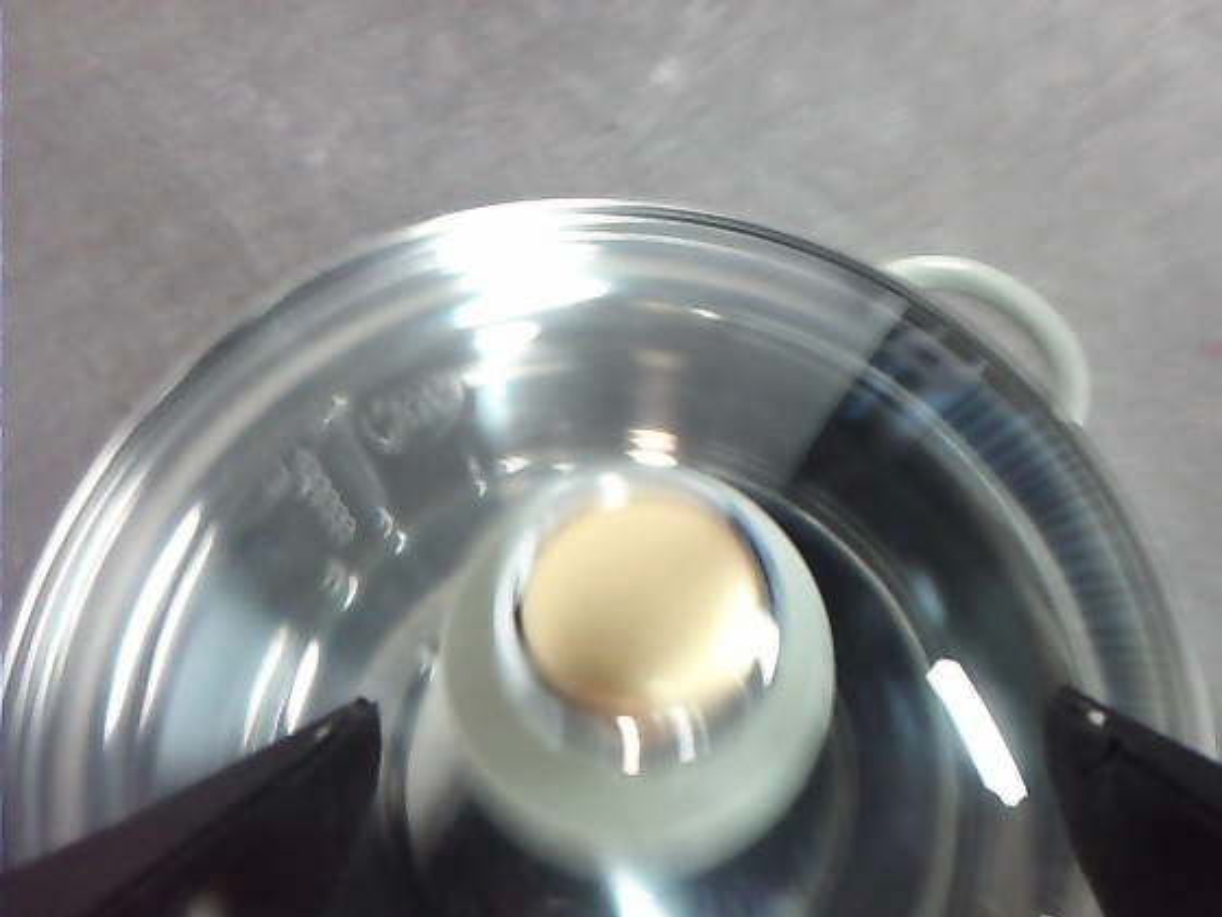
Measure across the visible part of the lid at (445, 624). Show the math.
True span: about 24.9 cm
Edge pixels: (19, 622), (1173, 628)
Span in pixels = sqrt((1173 - 19)^2 + (628 - 622)^2) = 1154 px
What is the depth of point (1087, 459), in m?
0.240
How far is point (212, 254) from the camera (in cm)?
40.1
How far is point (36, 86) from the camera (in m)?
0.425
